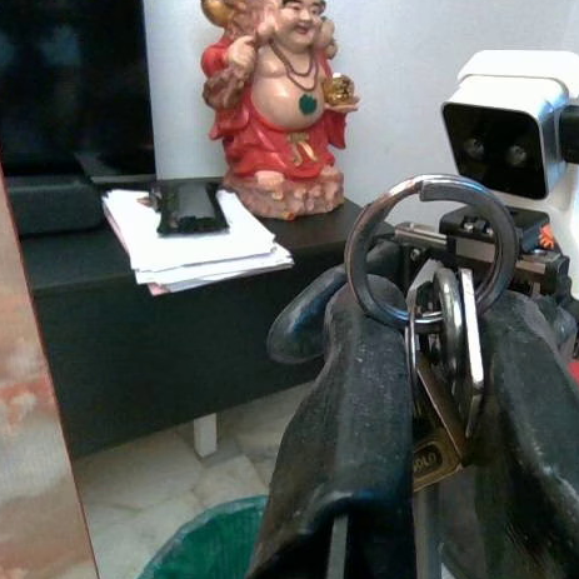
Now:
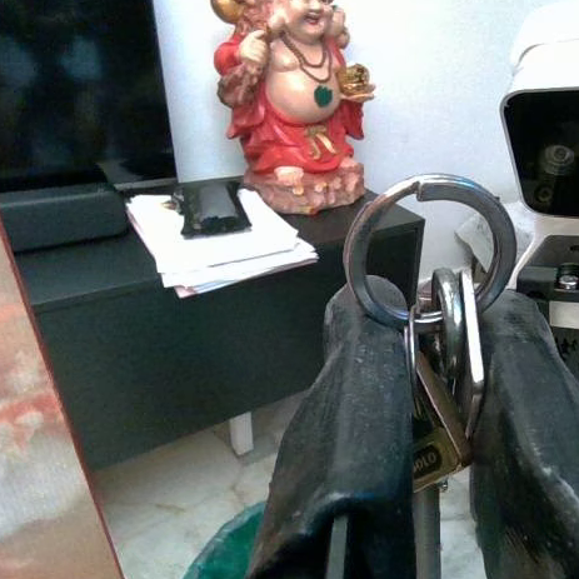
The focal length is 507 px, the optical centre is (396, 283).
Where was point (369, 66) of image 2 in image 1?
[354, 79]
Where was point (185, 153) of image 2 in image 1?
[166, 150]
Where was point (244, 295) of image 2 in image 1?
[217, 296]
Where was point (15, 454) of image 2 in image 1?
[7, 432]
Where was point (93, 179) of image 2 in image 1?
[69, 170]
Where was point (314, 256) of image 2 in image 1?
[289, 262]
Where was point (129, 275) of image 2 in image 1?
[101, 270]
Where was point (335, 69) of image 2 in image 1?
[321, 79]
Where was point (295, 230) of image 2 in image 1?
[272, 235]
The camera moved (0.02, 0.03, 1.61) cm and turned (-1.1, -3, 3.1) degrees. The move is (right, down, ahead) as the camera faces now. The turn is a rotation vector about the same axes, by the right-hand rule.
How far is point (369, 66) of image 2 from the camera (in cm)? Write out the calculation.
Same point in image 1: (354, 79)
Lens distortion: small
Without the rotation = (354, 79) rotated by (1.1, 3, -3.1) degrees = (369, 70)
Parallax in y = 70 − 66 = 4 px, too small to triangulate
Depth by eye ≈ 109.9 cm
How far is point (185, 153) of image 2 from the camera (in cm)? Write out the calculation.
Same point in image 1: (166, 150)
Lens distortion: small
Without the rotation = (166, 150) rotated by (1.1, 3, -3.1) degrees = (189, 154)
Parallax in x = 189 − 185 = 4 px, too small to triangulate
Depth by eye ≈ 100.4 cm
